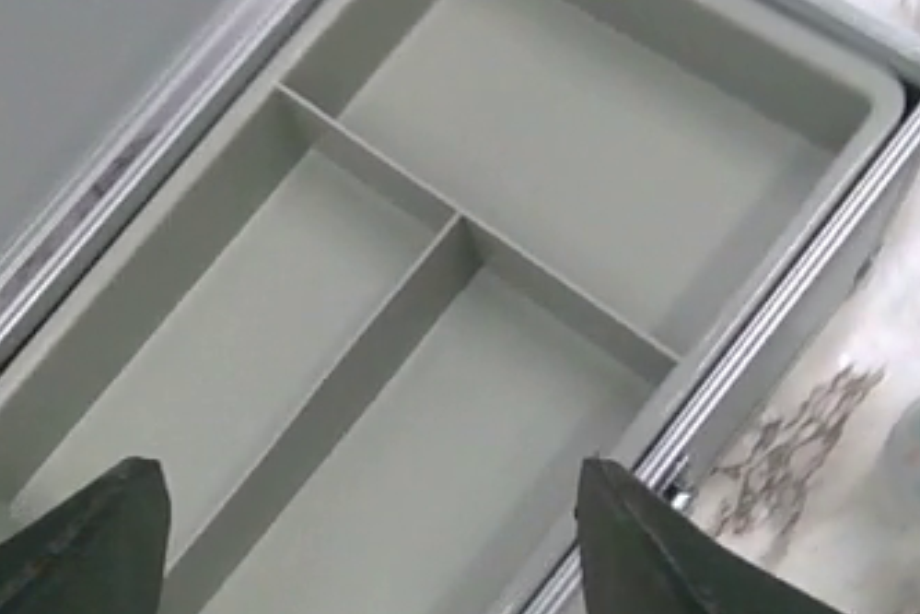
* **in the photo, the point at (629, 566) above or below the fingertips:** below
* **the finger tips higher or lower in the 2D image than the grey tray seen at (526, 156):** lower
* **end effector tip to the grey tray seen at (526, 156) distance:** 0.18 m
